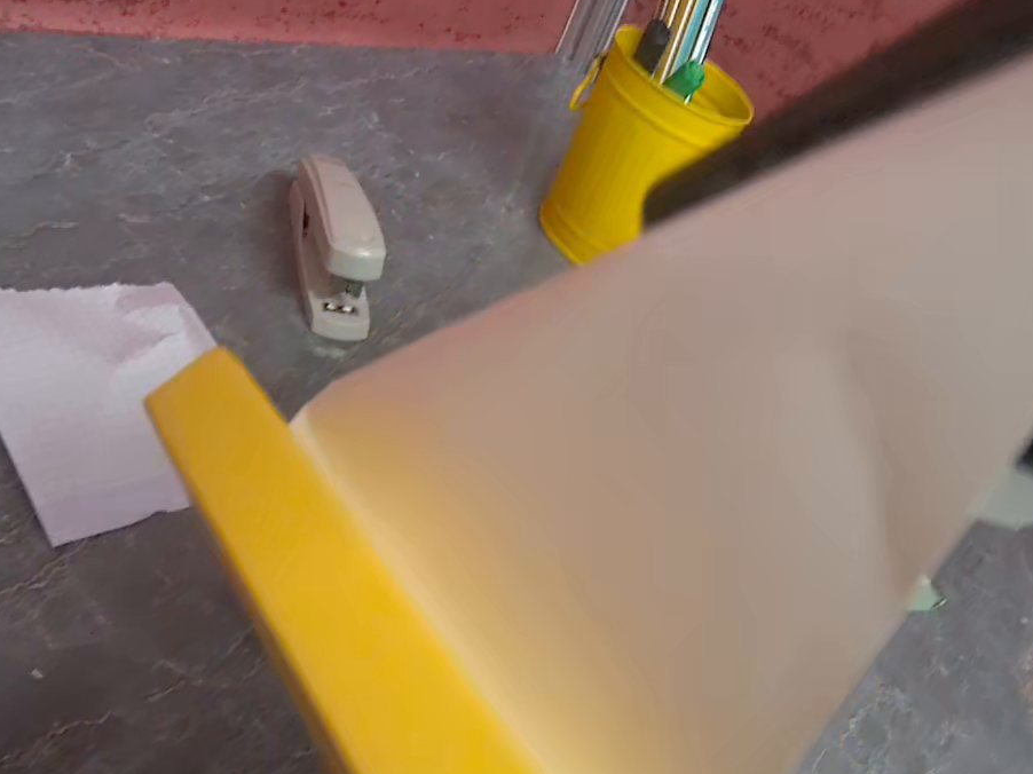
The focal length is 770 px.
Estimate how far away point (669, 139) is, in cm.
45.1
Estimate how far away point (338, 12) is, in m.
0.590
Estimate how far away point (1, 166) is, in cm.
36.4
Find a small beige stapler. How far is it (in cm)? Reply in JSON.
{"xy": [331, 218], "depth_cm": 36.5}
